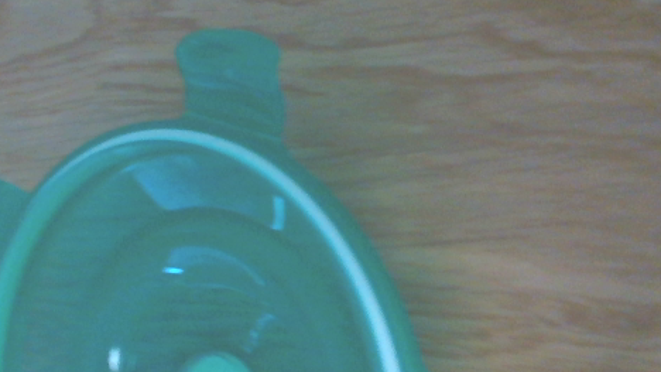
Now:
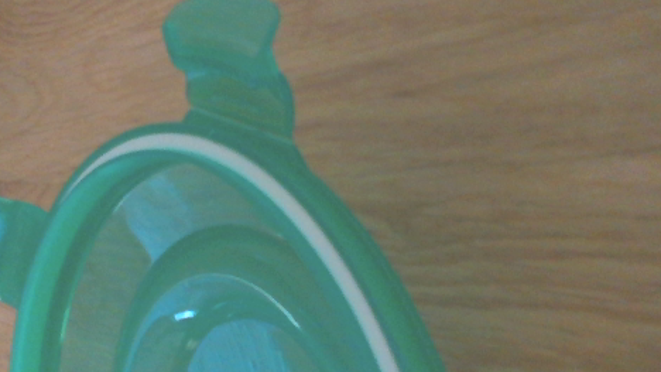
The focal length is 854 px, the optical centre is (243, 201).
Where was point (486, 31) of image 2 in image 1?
[320, 152]
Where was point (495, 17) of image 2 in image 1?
[325, 143]
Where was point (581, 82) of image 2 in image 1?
[385, 193]
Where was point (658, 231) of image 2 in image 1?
[437, 290]
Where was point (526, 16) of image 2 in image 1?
[346, 144]
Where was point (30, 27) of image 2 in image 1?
out of view
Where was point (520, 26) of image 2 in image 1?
[343, 151]
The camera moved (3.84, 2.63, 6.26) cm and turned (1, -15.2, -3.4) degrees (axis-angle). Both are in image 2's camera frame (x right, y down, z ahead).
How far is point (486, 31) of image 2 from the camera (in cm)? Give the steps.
Match in image 1: (320, 152)
Lens distortion: small
Without the rotation = (320, 152) rotated by (-1, 15.2, 3.4) degrees = (562, 176)
Parallax in y = 176 - 31 = 145 px
Pixels from centre = 176 - 201 = -25 px
Depth = (focal length × move down - pixels from centre × move ahead) / parallax = (854 × 2.63 - (-25) × 6.26) / 145 = (2246.02 - (-156.5)) / 145 = 2402.52 / 145 = 16.6 cm
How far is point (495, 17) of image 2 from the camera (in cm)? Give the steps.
Match in image 1: (325, 143)
Lens distortion: small
Without the rotation = (325, 143) rotated by (-1, 15.2, 3.4) degrees = (568, 167)
Parallax in y = 167 - 17 = 150 px
Pixels from centre = 167 - 201 = -34 px
Depth = (focal length × move down - pixels from centre × move ahead) / parallax = (854 × 2.63 - (-34) × 6.26) / 150 = (2246.02 - (-212.84)) / 150 = 2458.86 / 150 = 16.4 cm
